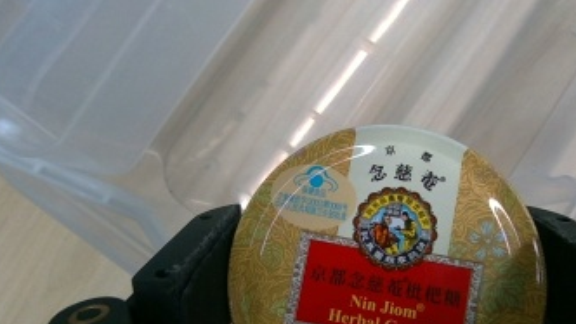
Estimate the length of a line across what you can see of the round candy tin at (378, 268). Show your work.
Actual size ~ 6.5 cm
Endpoints: (231, 268), (542, 268)
Size in pixels = 542 - 231 = 311 px
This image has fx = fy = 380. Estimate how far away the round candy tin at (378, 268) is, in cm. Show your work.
Distance from the camera = focal length * actual size / size in pixels = 380 * 6.5 / 311 = 7.9 cm
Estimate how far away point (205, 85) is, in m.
0.23
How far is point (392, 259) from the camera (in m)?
0.08
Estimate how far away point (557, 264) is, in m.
0.08
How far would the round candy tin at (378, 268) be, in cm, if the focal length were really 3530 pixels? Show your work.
Distance from the camera = focal length * actual size / size in pixels = 3530 * 6.5 / 311 = 73.8 cm
